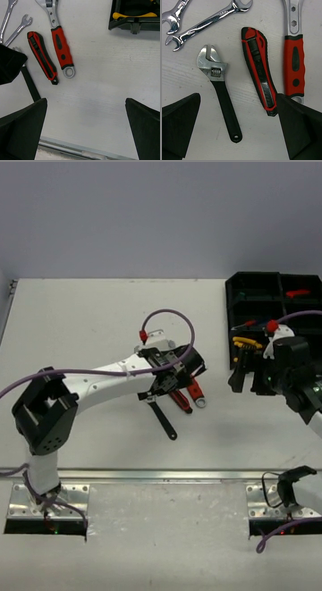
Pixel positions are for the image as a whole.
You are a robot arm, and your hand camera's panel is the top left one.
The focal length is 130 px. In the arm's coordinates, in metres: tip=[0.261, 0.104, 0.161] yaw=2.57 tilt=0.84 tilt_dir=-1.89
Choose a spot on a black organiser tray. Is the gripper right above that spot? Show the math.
Black organiser tray: pixel (145, 26)
Going straight down, the gripper lands at: (105, 88)
Offset right in the picture ~ 0.082 m
Offset up in the picture ~ 0.120 m
Picture right, in the arm's axes = (cos(yaw), sin(yaw)) = (cos(2.57), sin(2.57)) = (-0.841, 0.541)
Picture up, in the arm's axes = (-sin(yaw), cos(yaw)) = (-0.541, -0.841)
Move = offset right * picture right + offset up * picture up = 0.082 * (-0.841, 0.541) + 0.120 * (-0.541, -0.841) = (-0.134, -0.057) m
New position = tip + move = (0.261, 0.104) + (-0.134, -0.057) = (0.127, 0.047) m
Length of the move = sqrt((-0.134)**2 + (-0.057)**2) = 0.146 m
Lined up (within 0.02 m)? 0.146 >= 0.02, so no
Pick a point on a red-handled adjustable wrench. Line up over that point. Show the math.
Red-handled adjustable wrench: pixel (60, 46)
Going straight down, the gripper lands at: (105, 88)
Offset right in the picture ~ -0.109 m
Offset up in the picture ~ 0.102 m
Picture right, in the arm's axes = (cos(yaw), sin(yaw)) = (cos(2.57), sin(2.57)) = (-0.841, 0.541)
Picture up, in the arm's axes = (-sin(yaw), cos(yaw)) = (-0.541, -0.841)
Move = offset right * picture right + offset up * picture up = -0.109 * (-0.841, 0.541) + 0.102 * (-0.541, -0.841) = (0.036, -0.145) m
New position = tip + move = (0.261, 0.104) + (0.036, -0.145) = (0.297, -0.041) m
Length of the move = sqrt(0.036**2 + (-0.145)**2) = 0.149 m
Lined up already (within 0.02 m)? 0.149 >= 0.02, so no
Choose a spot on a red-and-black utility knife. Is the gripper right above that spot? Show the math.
Red-and-black utility knife: pixel (42, 58)
Going straight down, the gripper lands at: (105, 88)
Offset right in the picture ~ -0.161 m
Offset up in the picture ~ 0.076 m
Picture right, in the arm's axes = (cos(yaw), sin(yaw)) = (cos(2.57), sin(2.57)) = (-0.841, 0.541)
Picture up, in the arm's axes = (-sin(yaw), cos(yaw)) = (-0.541, -0.841)
Move = offset right * picture right + offset up * picture up = -0.161 * (-0.841, 0.541) + 0.076 * (-0.541, -0.841) = (0.094, -0.151) m
New position = tip + move = (0.261, 0.104) + (0.094, -0.151) = (0.355, -0.047) m
Length of the move = sqrt(0.094**2 + (-0.151)**2) = 0.178 m
Lined up (within 0.02 m)? 0.178 >= 0.02, so no
